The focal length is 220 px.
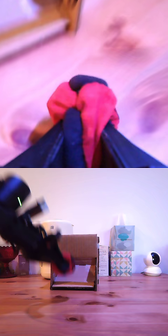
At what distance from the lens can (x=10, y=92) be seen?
0.731 feet

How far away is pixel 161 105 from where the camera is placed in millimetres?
240

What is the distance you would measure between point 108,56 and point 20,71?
0.331 ft

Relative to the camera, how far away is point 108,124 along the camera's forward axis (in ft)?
0.381

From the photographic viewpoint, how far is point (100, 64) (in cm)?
25.6

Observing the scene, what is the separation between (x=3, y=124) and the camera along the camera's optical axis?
20.5cm

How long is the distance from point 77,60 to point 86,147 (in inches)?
6.54

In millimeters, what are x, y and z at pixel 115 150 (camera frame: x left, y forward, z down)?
(-12, 91, 26)

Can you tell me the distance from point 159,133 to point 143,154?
0.146m

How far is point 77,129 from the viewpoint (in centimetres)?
9.8

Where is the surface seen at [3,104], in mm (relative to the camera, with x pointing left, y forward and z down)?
(78, 215, 20)

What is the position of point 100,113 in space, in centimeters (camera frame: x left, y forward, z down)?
(-0.8, 10.4, 1.3)

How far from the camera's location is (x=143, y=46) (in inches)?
10.96

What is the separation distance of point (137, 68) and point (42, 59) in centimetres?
10.8

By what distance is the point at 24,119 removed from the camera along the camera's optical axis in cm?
21.0

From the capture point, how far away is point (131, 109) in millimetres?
232

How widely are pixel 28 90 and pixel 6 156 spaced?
65 mm

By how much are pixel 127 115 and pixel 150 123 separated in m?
0.023
